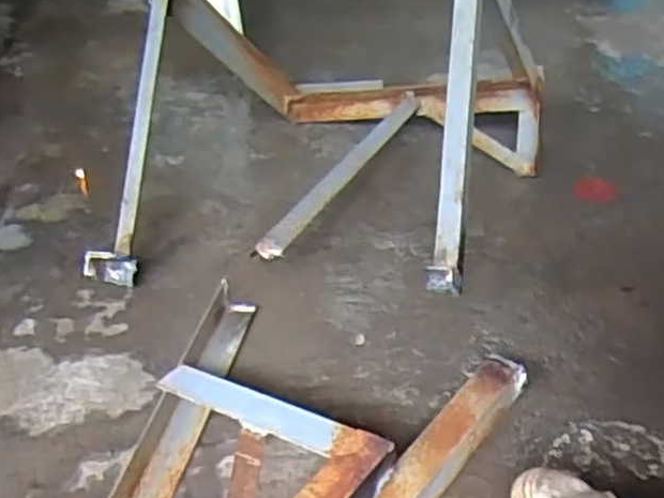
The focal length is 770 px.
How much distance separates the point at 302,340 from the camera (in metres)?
0.90

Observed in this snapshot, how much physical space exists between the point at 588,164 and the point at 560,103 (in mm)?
252

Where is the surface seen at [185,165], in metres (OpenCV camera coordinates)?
(-0.242, -0.139, 1.298)

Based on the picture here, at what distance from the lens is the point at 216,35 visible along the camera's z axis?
3.934 feet

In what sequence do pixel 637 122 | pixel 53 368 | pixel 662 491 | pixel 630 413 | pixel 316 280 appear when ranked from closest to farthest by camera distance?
pixel 662 491, pixel 630 413, pixel 53 368, pixel 316 280, pixel 637 122

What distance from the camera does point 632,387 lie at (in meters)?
0.80

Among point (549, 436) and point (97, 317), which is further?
point (97, 317)

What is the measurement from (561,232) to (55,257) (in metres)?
0.70

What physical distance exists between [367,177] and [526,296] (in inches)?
14.15

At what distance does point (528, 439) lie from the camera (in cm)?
73.8

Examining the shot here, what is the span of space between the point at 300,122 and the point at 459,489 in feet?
2.93

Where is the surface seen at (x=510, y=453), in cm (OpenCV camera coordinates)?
(17.2, 19.6, 72.5)

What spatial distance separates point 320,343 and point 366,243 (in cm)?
21.9

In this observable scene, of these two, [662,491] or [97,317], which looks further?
[97,317]

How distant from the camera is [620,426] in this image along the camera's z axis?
2.475 ft

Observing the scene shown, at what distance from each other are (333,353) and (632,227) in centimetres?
51.1

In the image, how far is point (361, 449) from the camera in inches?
25.49

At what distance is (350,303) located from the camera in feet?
3.10

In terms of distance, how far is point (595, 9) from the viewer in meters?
2.00

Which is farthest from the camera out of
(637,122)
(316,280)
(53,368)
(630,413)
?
(637,122)

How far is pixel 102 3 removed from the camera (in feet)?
7.35

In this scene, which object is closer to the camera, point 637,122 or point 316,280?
point 316,280

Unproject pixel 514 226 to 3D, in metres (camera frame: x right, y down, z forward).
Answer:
(0.263, -0.032, 1.089)
